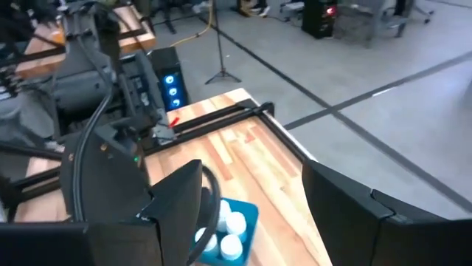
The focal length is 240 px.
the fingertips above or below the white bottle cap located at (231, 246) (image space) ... above
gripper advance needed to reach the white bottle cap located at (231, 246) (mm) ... 239
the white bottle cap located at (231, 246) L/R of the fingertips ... left
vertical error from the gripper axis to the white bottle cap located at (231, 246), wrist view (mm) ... down by 293
